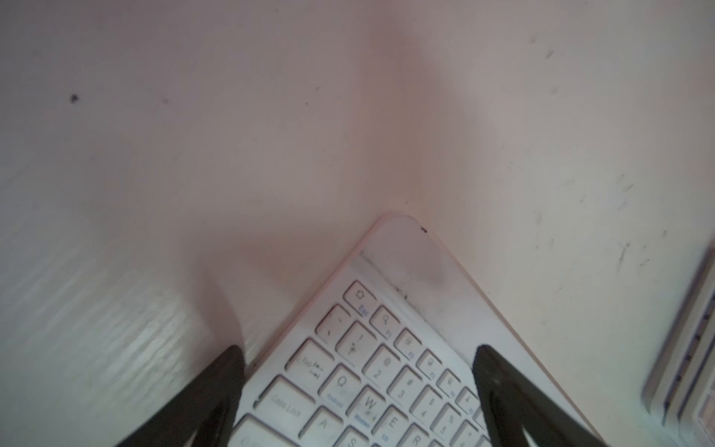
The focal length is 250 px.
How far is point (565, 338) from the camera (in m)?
0.157
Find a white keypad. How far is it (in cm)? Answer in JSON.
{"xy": [363, 301], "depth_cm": 11.1}
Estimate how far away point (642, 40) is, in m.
0.159
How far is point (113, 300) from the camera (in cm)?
8.2
